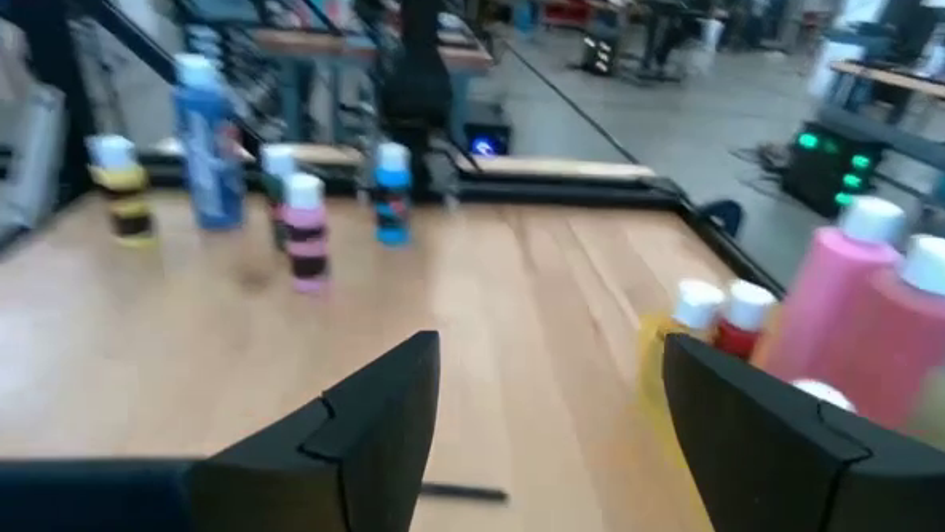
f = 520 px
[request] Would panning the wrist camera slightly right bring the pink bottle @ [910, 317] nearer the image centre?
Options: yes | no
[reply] yes
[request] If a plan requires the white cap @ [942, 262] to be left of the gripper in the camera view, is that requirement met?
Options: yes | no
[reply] no
